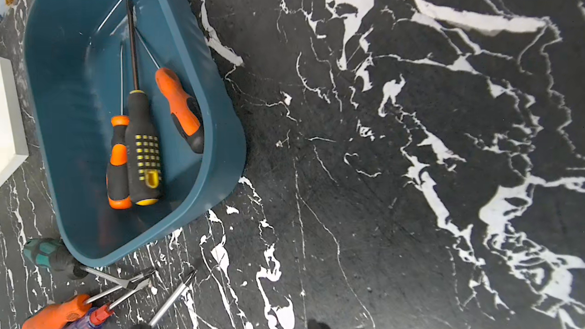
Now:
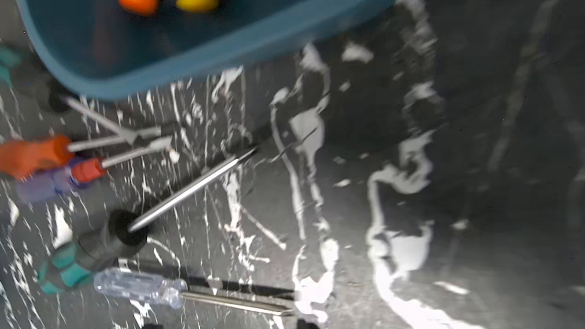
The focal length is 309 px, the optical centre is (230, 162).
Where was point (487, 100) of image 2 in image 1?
[291, 222]
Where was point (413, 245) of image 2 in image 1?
[286, 312]
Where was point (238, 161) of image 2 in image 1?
[188, 283]
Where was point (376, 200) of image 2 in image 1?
[262, 289]
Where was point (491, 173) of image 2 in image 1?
[305, 259]
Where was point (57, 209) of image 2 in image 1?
out of view
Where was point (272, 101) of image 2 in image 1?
[200, 243]
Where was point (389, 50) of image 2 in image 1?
[245, 205]
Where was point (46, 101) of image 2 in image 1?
[71, 272]
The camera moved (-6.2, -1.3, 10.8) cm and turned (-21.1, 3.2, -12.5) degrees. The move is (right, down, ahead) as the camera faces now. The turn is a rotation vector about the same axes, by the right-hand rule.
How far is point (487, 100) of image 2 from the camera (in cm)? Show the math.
Match in image 1: (291, 222)
Lens distortion: small
With the camera's turn undone = (291, 222) rotated by (21.1, -3.2, 12.5) degrees = (271, 118)
Disparity in x = 271 - 487 = -216 px
Pixels from centre = 271 - 230 = 41 px
Depth = (focal length * move right - pixels from centre * move ahead) / disparity = (309 * (-6.2) - 41 * 10.8) / (-216) = (-1915.8 - 442.8) / (-216) = -2358.6 / (-216) = 10.9 cm
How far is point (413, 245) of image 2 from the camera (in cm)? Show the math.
Match in image 1: (286, 312)
Lens distortion: small, but non-square pixels can throw off triangulation
Depth by eye ≈ 12.8 cm
